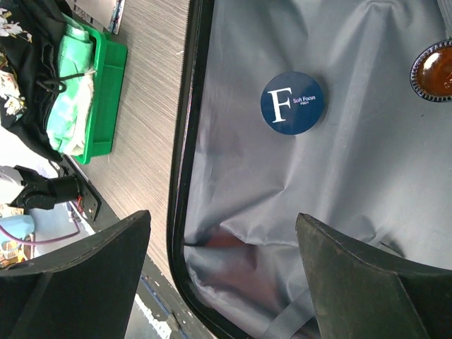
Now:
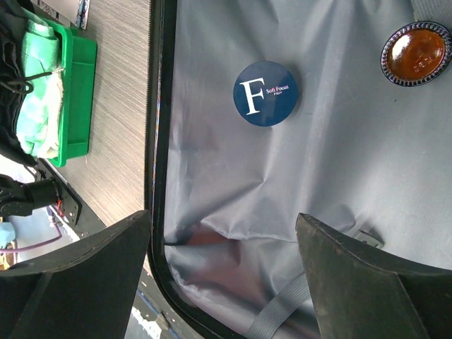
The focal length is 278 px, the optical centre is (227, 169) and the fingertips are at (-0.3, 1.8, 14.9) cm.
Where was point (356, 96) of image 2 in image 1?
[383, 109]
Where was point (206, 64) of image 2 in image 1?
[236, 72]
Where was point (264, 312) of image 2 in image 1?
[279, 318]
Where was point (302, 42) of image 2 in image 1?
[331, 55]
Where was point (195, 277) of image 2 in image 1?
[212, 279]
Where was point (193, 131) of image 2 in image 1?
[220, 135]
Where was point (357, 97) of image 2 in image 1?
[384, 110]
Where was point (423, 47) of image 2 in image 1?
out of view
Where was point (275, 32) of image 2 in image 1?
[304, 44]
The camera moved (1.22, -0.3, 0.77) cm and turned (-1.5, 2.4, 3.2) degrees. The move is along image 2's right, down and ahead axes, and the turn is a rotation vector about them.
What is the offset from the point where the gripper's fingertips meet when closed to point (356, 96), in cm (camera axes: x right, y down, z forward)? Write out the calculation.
Match in image 1: (383, 109)
Lens distortion: small
With the camera's turn undone = (383, 109) rotated by (1.5, -2.4, -3.2) degrees = (365, 95)
Disparity in x = 365 - 356 = 9 px, too small to triangulate
Depth ≈ 25.0 cm
Right of the camera = (x - centre x) · depth / focal length = (356 - 227) · 25.0 / 278 = 11.6 cm
Down from the camera = (y - centre y) · depth / focal length = (96 - 169) · 25.0 / 278 = -6.6 cm
Offset = (right, down, depth) - fingertips = (11.6, -6.6, 25.0) - (-0.3, 1.8, 14.9) = (11.9, -8.4, 10.1) cm
Would the fingertips close on that exact spot? no
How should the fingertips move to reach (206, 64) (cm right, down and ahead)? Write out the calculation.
Match in image 1: (236, 72)
Lens distortion: small
With the camera's turn undone = (236, 72) rotated by (1.5, -2.4, -3.2) degrees = (219, 64)
Disparity in x = 219 - 206 = 13 px
Pixels from centre = 219 - 227 = -8 px
Depth = (focal length · move right - pixels from centre · move ahead) / disparity = (278 · 1.22 - (-8) · 0.77) / 13 = (339.16 - (-6.16)) / 13 = 345.32 / 13 = 26.6 cm
Right of the camera = (x - centre x) · depth / focal length = (206 - 227) · 26.6 / 278 = -2.0 cm
Down from the camera = (y - centre y) · depth / focal length = (64 - 169) · 26.6 / 278 = -10.0 cm
Offset = (right, down, depth) - fingertips = (-2.0, -10.0, 26.6) - (-0.3, 1.8, 14.9) = (-1.7, -11.8, 11.7) cm
Would the fingertips close on that exact spot? no
